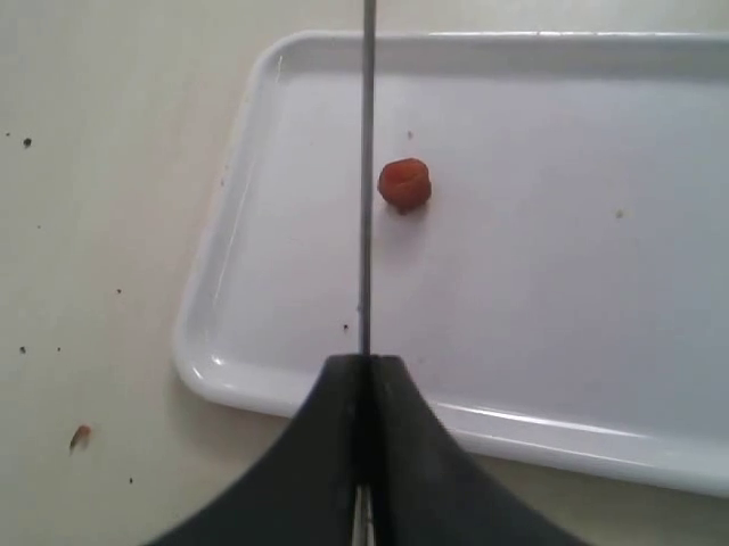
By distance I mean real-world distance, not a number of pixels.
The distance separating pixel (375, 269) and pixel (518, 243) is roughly six centimetres.
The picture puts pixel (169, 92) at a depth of thirty-two centimetres.
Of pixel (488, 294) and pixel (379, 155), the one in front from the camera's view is pixel (488, 294).
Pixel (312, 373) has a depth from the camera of twenty-four centimetres.
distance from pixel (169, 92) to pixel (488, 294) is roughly twenty-one centimetres
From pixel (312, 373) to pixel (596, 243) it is thirteen centimetres.
